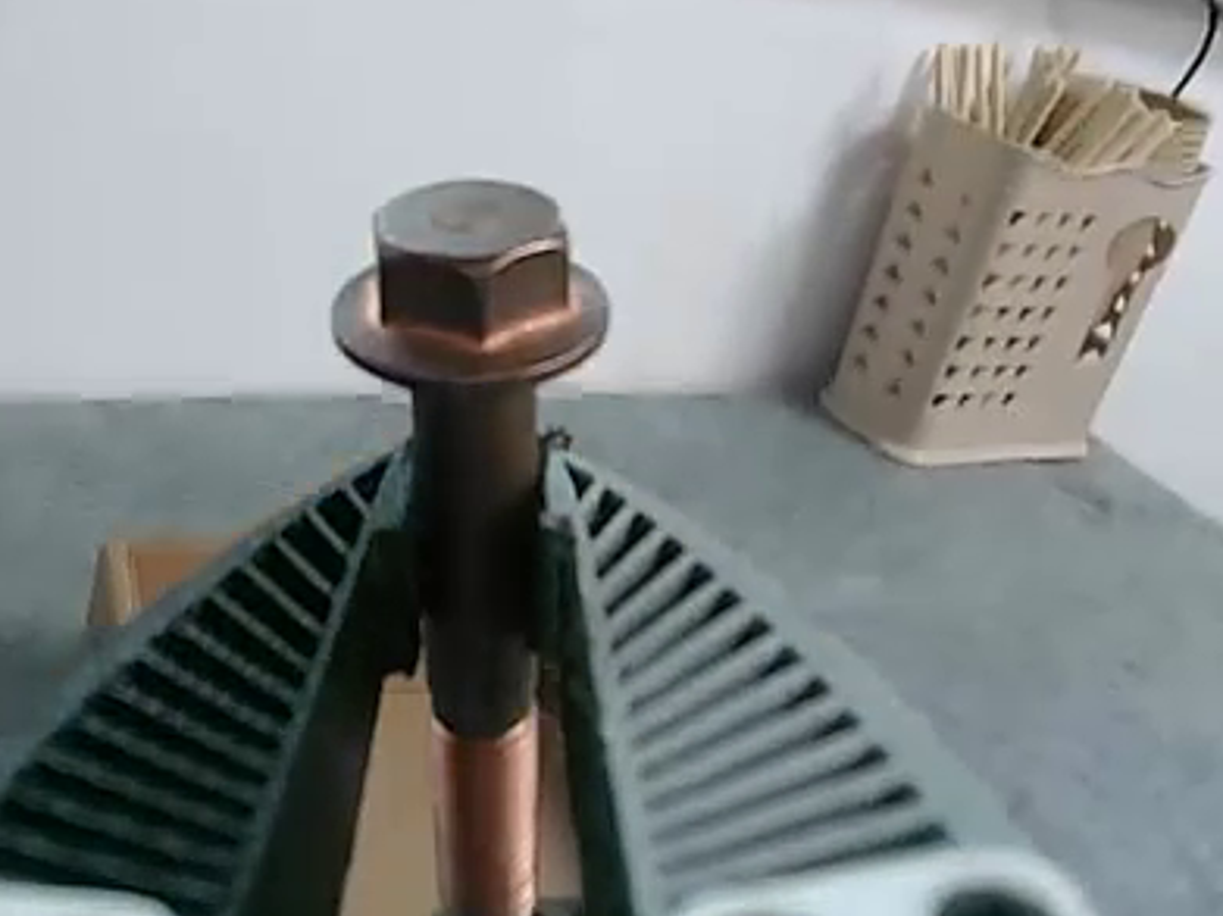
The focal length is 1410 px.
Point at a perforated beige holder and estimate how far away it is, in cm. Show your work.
Position in the image: (1021, 264)
Opposite edges: (955, 461), (1057, 162)
Apparent size = √((1057 - 955)² + (461 - 162)²) = 316 px
Real size ≈ 16.7 cm
Distance from the camera = focal length × real size / apparent size = 1410 × 16.7 / 316 = 74.5 cm
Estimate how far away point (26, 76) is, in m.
0.501
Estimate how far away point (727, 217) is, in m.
0.710
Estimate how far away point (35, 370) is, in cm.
54.5
